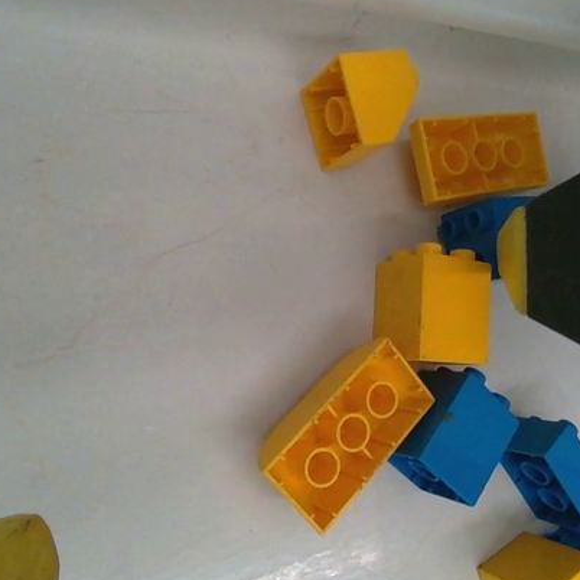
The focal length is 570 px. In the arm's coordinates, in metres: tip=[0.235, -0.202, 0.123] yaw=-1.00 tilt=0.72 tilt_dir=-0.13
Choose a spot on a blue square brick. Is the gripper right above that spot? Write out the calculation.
Blue square brick: pixel (450, 455)
Where the gripper would land: (176, 462)
Gap right in the picture ≈ 0.089 m
Gap up in the picture ≈ -0.001 m
Picture right, in the arm's axes = (cos(yaw), sin(yaw)) = (cos(-1.00), sin(-1.00)) = (0.540, -0.841)
Picture up, in the arm's axes = (-sin(yaw), cos(yaw)) = (0.841, 0.540)
Move = gap right × picture right + gap up × picture up = 0.089 × (0.540, -0.841) + (-0.001) × (0.841, 0.540) = (0.047, -0.075) m
New position = tip + move = (0.235, -0.202) + (0.047, -0.075) = (0.282, -0.277) m
Distance to move = √(0.047² + (-0.075)²) = 0.089 m
Lined up (within 0.02 m)? 0.089 ≥ 0.02, so no
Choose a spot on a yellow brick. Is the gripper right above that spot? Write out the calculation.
Yellow brick: pixel (432, 293)
Where the gripper would land: (176, 462)
Gap right in the picture ≈ 0.080 m
Gap up in the picture ≈ 0.057 m
Picture right, in the arm's axes = (cos(yaw), sin(yaw)) = (cos(-1.00), sin(-1.00)) = (0.540, -0.841)
Picture up, in the arm's axes = (-sin(yaw), cos(yaw)) = (0.841, 0.540)
Move = gap right × picture right + gap up × picture up = 0.080 × (0.540, -0.841) + 0.057 × (0.841, 0.540) = (0.091, -0.036) m
New position = tip + move = (0.235, -0.202) + (0.091, -0.036) = (0.326, -0.238) m
Distance to move = √(0.091² + (-0.036)²) = 0.098 m
Lined up (within 0.02 m)? 0.098 ≥ 0.02, so no
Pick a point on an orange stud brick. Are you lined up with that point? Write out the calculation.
Orange stud brick: pixel (476, 156)
Where the gripper would land: (176, 462)
Gap right in the picture ≈ 0.117 m
Gap up in the picture ≈ 0.117 m
Picture right, in the arm's axes = (cos(yaw), sin(yaw)) = (cos(-1.00), sin(-1.00)) = (0.540, -0.841)
Picture up, in the arm's axes = (-sin(yaw), cos(yaw)) = (0.841, 0.540)
Move = gap right × picture right + gap up × picture up = 0.117 × (0.540, -0.841) + 0.117 × (0.841, 0.540) = (0.162, -0.035) m
New position = tip + move = (0.235, -0.202) + (0.162, -0.035) = (0.397, -0.237) m
Distance to move = √(0.162² + (-0.035)²) = 0.166 m
Lined up (within 0.02 m)? 0.166 ≥ 0.02, so no
